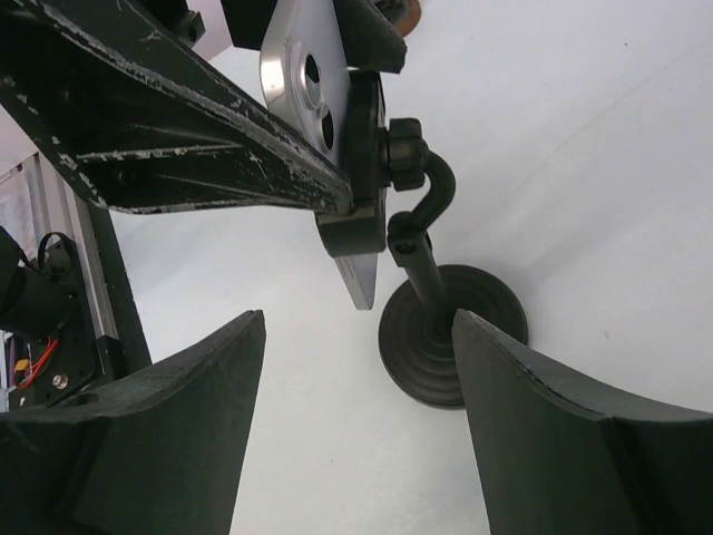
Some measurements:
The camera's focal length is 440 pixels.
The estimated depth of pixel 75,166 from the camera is 12.7 centimeters.
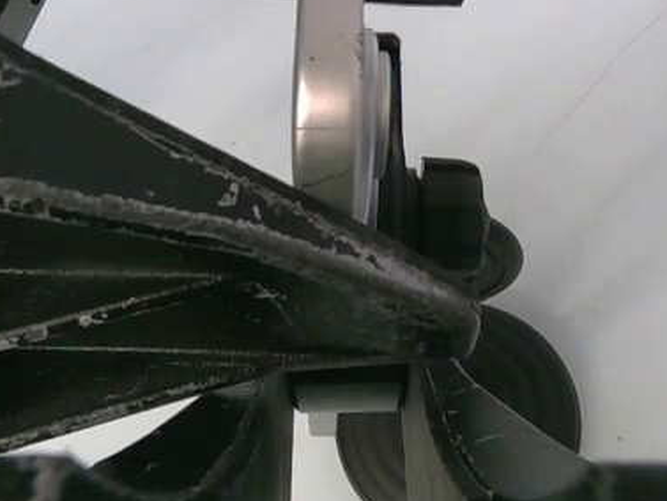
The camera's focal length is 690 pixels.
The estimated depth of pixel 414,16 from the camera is 43.2 centimeters.
